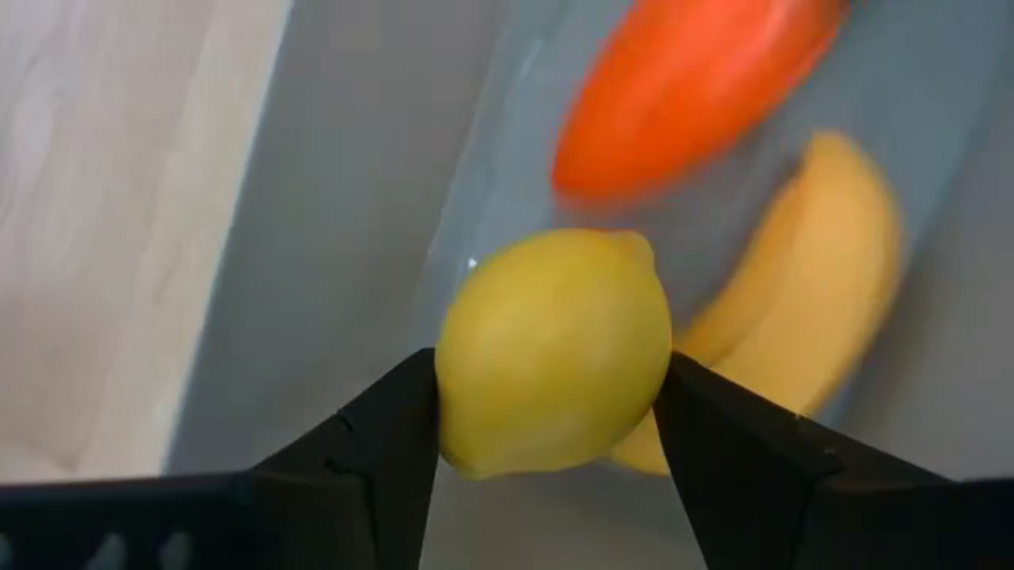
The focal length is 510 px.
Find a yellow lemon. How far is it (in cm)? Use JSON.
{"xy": [552, 352], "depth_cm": 7.3}
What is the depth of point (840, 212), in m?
0.106
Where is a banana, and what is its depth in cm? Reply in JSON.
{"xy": [794, 269], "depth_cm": 10.5}
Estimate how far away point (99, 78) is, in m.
0.167
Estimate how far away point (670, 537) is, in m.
0.141
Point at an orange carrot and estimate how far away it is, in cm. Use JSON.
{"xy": [689, 87], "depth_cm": 10.3}
